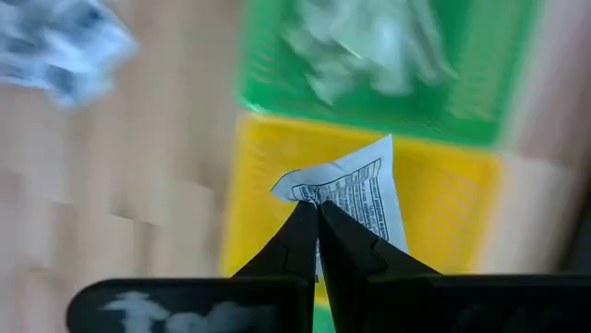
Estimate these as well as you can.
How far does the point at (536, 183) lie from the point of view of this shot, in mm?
236 mm

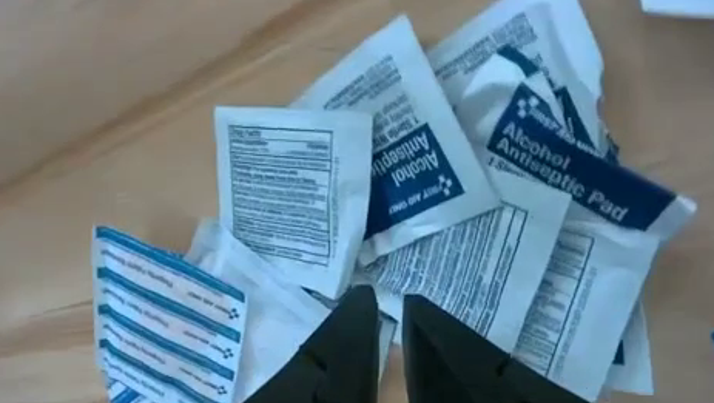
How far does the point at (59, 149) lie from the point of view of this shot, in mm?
178 mm

